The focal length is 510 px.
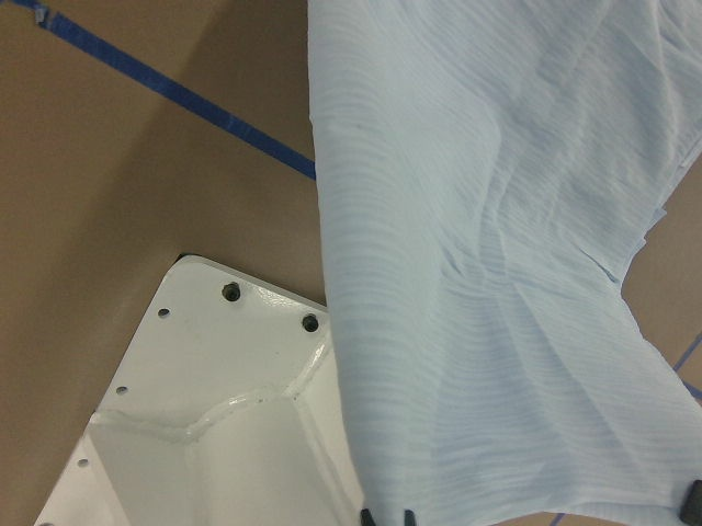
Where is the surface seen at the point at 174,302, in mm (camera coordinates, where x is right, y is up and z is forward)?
(-112, -23, 323)

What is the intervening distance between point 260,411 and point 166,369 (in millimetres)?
70

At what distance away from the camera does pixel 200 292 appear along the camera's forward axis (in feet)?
1.069

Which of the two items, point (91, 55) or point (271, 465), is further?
point (271, 465)

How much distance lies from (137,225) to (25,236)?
59 millimetres

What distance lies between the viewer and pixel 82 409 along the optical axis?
334mm

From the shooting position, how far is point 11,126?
265 millimetres

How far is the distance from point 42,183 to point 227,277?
115 mm

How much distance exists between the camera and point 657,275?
474 millimetres

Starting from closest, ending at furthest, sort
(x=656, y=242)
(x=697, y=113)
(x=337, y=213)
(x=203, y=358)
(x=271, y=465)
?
1. (x=337, y=213)
2. (x=271, y=465)
3. (x=203, y=358)
4. (x=697, y=113)
5. (x=656, y=242)

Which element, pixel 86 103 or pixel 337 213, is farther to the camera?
pixel 86 103

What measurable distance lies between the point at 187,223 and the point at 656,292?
0.428m

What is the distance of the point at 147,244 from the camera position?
312mm

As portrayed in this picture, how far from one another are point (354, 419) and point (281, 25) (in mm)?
226

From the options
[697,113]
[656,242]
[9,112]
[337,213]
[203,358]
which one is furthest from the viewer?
[656,242]

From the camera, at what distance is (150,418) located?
0.345 m

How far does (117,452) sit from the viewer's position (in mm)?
315

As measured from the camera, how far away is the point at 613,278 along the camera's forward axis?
42.5 centimetres

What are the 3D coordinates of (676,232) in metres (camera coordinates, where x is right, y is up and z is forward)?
(0.293, 0.030, 0.459)

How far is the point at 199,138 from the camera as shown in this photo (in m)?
0.298

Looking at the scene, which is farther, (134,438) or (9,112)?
(134,438)

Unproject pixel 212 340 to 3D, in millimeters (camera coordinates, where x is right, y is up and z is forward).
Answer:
(-93, -50, 342)

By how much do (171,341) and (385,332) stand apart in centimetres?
20.4
